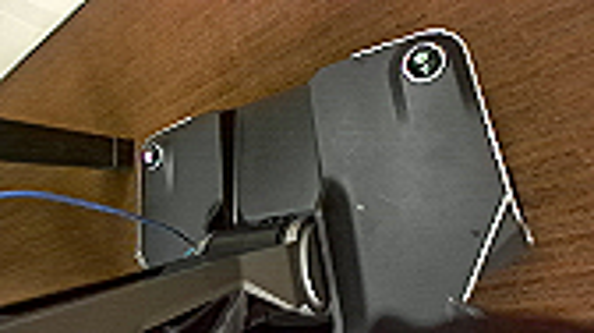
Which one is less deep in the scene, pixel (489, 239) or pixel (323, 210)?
Pixel (489, 239).
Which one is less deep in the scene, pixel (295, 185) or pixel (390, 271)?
Pixel (390, 271).
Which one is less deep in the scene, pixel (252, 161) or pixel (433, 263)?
Pixel (433, 263).
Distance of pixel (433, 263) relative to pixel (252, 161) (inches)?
~13.6 in.
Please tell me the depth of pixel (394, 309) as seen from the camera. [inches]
~15.8 in.
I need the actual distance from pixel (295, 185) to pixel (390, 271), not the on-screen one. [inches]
~7.9 in.
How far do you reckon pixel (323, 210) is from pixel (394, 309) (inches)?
~6.1 in.
